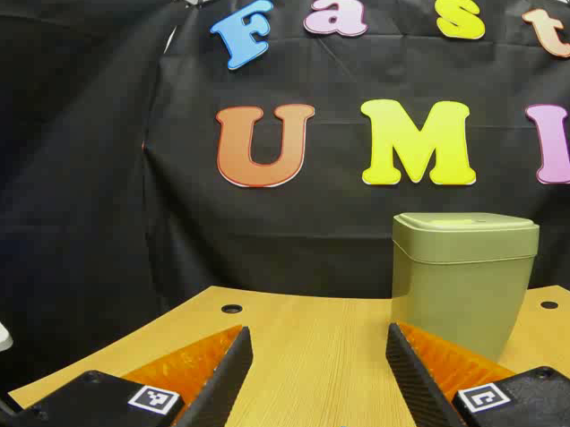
Taking 50 centimeters as the threshold, is the light wooden tabletop at pixel (310, 365) beyond it from the camera? Reply YES or NO. -> NO
Taking 41 centimeters as the threshold, is pixel (417, 123) beyond it from the camera? Reply YES or NO. -> YES
Taking 50 centimeters as the threshold, is pixel (531, 226) beyond it from the camera? Reply YES or NO. -> NO
